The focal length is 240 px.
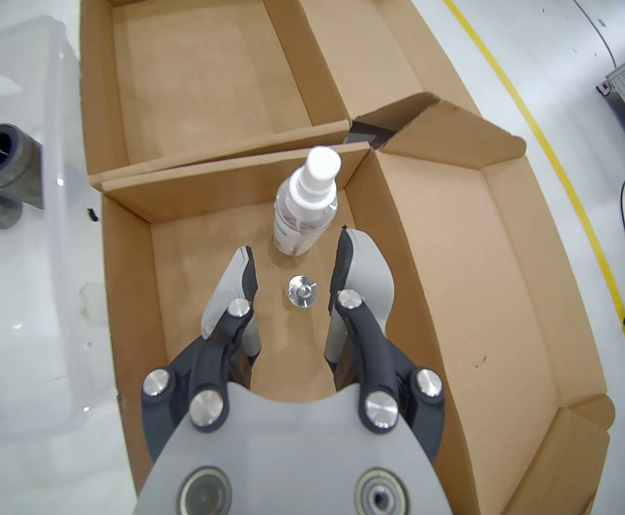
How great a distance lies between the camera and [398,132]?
18.6 centimetres

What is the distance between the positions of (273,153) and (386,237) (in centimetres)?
12.2

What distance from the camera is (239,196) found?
0.733 feet

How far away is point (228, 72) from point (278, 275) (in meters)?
0.254

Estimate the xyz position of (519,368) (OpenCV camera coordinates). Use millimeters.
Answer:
(218, 122, 217)

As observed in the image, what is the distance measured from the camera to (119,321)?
0.155 m

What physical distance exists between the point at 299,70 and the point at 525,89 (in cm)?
192.3

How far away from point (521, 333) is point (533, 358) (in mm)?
37

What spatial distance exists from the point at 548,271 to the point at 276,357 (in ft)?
1.128

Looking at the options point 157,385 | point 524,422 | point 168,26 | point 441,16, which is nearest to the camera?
point 157,385

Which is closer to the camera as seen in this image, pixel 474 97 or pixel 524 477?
pixel 524 477

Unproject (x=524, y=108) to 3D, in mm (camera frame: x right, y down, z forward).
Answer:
(1327, -843, 1271)

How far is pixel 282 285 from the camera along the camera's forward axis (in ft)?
0.760

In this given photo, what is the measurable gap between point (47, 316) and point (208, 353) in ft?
0.819

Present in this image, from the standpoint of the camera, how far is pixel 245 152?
186 mm

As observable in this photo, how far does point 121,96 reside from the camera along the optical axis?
9.91 inches

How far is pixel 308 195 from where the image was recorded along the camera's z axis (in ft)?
0.394

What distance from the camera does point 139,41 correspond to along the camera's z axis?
0.270 m

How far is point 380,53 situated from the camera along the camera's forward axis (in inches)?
11.44

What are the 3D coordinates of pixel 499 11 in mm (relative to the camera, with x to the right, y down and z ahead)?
(1493, -1804, 1518)

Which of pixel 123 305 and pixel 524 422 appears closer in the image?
pixel 123 305

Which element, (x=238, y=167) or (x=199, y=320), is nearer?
(x=238, y=167)

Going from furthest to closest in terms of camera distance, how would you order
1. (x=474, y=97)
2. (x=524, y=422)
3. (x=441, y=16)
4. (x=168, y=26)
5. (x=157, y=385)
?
(x=441, y=16)
(x=474, y=97)
(x=168, y=26)
(x=524, y=422)
(x=157, y=385)
